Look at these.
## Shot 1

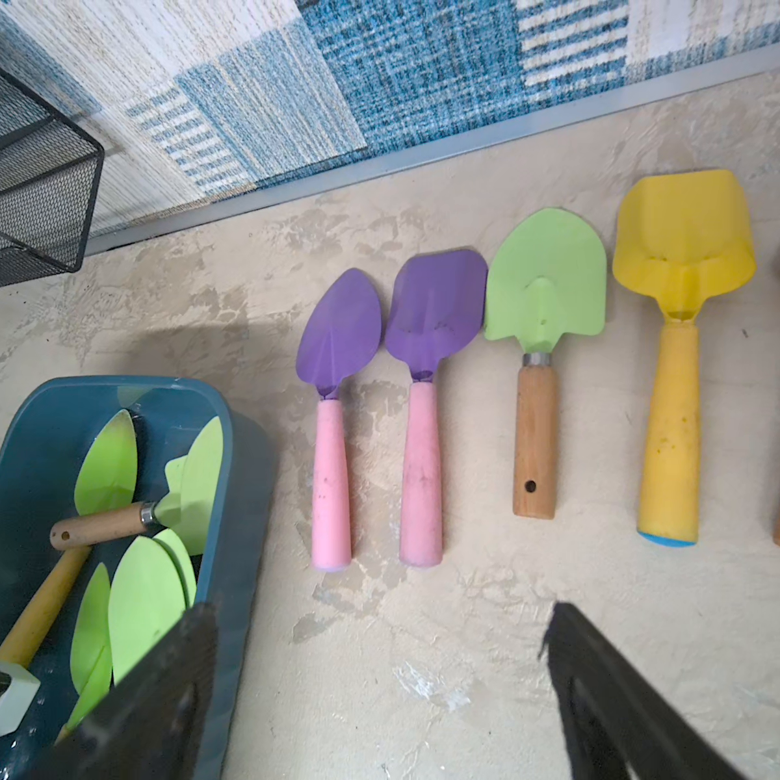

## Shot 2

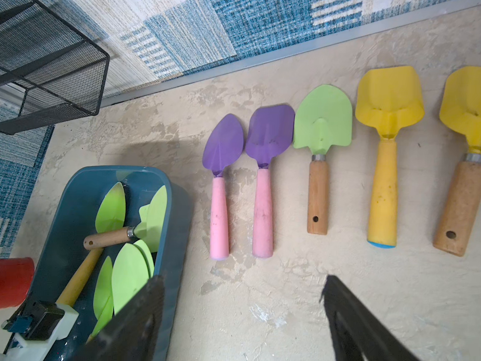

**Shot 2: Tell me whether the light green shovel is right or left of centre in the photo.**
right

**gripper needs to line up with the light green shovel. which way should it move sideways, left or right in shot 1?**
right

